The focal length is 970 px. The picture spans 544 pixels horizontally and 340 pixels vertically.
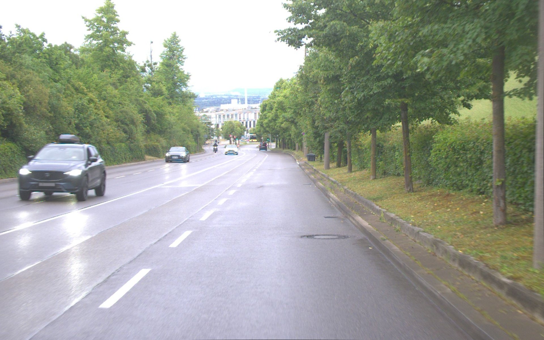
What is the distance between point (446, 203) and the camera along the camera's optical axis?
1895 centimetres

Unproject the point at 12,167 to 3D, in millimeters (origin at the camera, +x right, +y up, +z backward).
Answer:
(-11168, -39, -42144)

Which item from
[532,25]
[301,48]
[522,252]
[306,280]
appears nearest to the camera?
[522,252]

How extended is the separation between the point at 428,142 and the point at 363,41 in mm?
3940

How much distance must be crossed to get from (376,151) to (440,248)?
26893mm

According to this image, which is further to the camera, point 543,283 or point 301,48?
point 301,48

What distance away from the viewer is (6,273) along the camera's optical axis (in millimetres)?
11930

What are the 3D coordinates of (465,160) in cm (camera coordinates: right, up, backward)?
(403, 13, -2003)

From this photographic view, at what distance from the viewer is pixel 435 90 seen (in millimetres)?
24389

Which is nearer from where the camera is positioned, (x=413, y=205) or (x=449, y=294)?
(x=449, y=294)

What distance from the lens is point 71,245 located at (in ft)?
51.0

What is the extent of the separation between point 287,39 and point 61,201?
28.9 feet

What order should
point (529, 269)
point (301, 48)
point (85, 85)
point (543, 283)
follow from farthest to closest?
1. point (85, 85)
2. point (301, 48)
3. point (529, 269)
4. point (543, 283)

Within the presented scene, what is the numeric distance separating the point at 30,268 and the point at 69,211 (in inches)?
437

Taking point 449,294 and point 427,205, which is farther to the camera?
point 427,205

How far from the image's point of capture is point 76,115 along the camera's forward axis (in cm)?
5351

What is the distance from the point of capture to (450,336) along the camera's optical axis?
823 cm

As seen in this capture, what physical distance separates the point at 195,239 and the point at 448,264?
6.34 meters

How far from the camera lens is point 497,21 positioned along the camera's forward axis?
1236 cm

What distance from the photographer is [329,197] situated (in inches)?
1240

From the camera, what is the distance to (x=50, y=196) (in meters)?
30.1

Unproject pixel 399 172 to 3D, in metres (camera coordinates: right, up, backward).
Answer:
(4.24, -0.19, -31.98)

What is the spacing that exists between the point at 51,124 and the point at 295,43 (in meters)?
30.6
